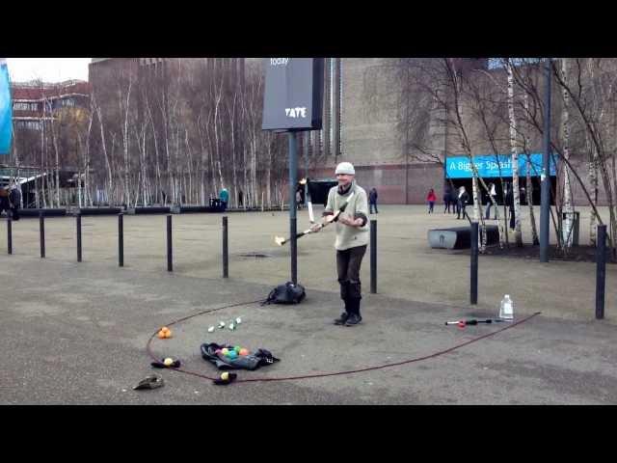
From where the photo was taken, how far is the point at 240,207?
44.9 m

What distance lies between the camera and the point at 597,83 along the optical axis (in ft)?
44.1

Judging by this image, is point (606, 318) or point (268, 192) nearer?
point (606, 318)

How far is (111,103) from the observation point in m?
44.0

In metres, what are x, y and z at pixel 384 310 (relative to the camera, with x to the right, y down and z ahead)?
(0.98, 1.02, 7.70)

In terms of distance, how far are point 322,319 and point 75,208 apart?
1244 inches

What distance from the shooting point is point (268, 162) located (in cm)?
4744

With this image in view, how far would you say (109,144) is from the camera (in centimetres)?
4562

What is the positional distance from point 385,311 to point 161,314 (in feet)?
9.33

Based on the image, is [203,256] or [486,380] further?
[203,256]

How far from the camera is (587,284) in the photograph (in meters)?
9.49

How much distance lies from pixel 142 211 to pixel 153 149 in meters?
11.3

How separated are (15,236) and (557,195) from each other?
16203 mm

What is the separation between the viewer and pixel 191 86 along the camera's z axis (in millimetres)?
45406

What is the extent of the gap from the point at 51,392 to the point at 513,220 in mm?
14018

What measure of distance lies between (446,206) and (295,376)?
1270 inches

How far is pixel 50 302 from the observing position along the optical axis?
27.3ft

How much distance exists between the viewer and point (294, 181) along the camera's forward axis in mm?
9383

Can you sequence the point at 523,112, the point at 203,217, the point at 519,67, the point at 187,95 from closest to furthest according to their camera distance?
the point at 519,67 → the point at 523,112 → the point at 203,217 → the point at 187,95

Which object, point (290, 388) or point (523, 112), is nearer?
point (290, 388)

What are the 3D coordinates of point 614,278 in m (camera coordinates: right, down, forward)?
(5.12, 0.78, 9.93)

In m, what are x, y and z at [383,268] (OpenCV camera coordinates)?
(1.45, 0.72, 11.48)

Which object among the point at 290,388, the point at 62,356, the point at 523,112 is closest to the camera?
the point at 290,388
